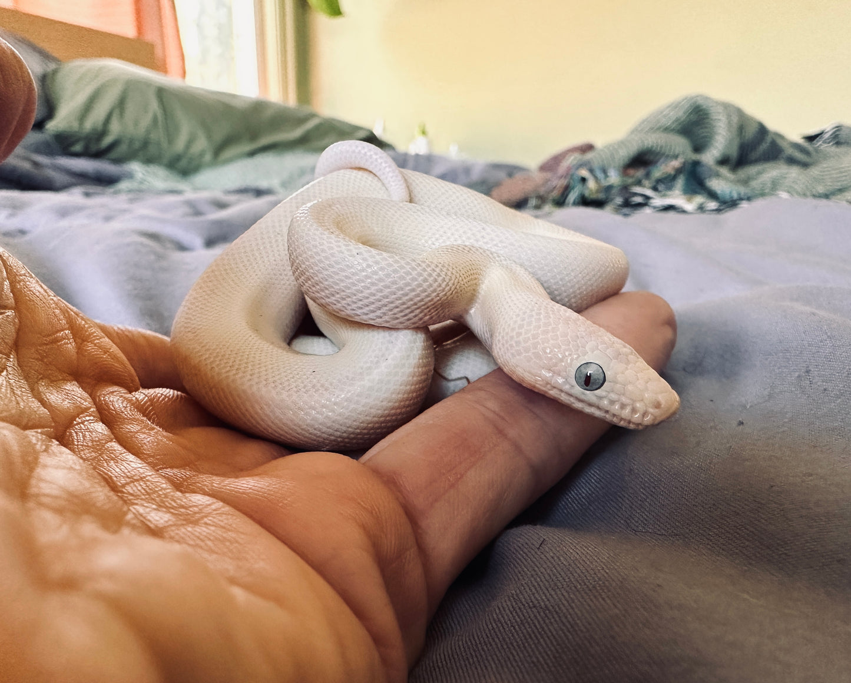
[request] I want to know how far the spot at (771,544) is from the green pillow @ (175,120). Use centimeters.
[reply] 90.4
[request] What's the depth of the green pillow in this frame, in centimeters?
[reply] 84.2
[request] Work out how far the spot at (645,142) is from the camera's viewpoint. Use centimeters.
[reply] 79.2
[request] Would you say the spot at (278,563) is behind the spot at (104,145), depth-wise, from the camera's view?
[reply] No.
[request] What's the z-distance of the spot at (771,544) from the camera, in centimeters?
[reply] 21.8
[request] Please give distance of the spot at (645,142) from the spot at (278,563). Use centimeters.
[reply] 80.1
